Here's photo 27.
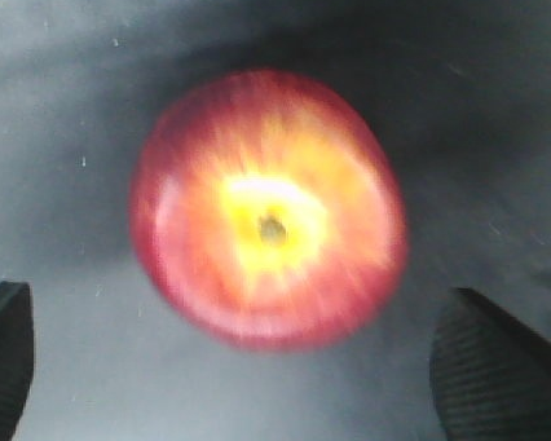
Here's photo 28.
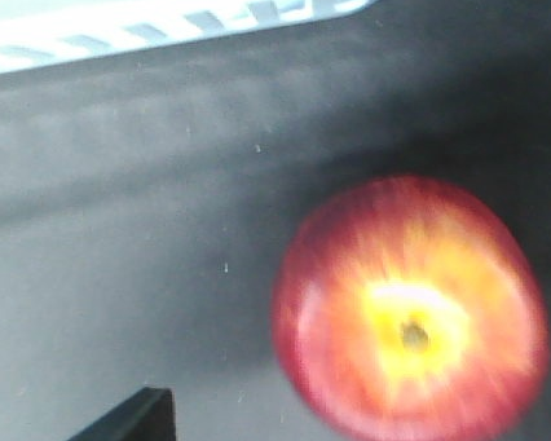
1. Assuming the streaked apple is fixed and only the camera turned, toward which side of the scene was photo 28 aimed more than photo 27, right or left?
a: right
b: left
b
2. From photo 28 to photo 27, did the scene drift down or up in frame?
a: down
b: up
b
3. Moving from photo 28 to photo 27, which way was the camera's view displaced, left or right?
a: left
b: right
b
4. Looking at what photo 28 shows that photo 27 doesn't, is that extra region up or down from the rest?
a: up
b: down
a
